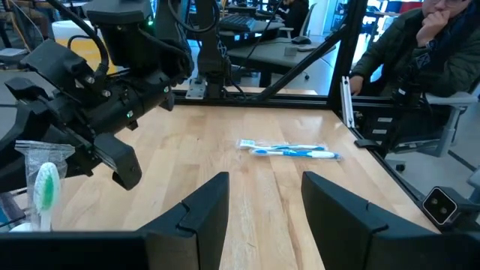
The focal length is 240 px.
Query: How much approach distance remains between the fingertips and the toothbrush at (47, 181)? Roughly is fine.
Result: 0.03 meters
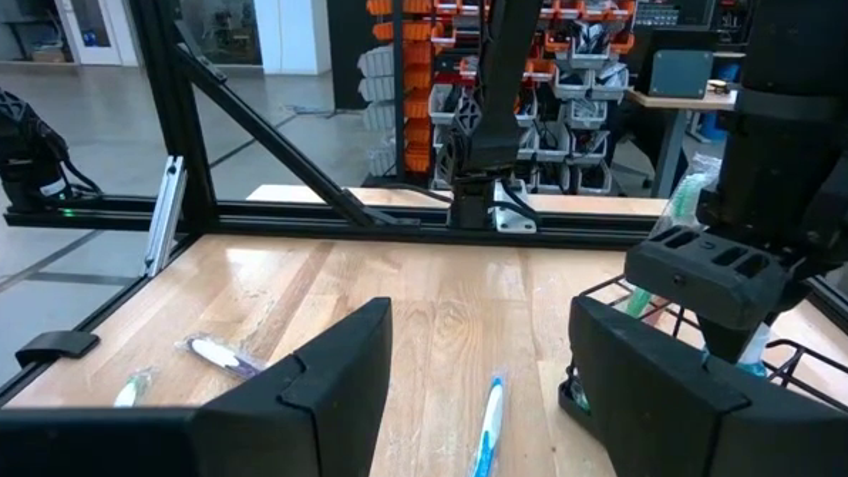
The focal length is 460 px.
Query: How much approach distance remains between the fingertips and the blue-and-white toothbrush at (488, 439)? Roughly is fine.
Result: 0.15 meters
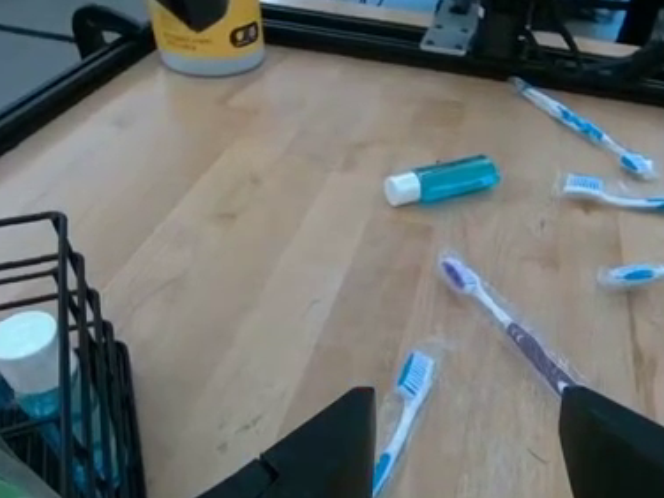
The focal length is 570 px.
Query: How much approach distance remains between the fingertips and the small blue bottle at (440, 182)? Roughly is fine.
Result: 0.35 meters
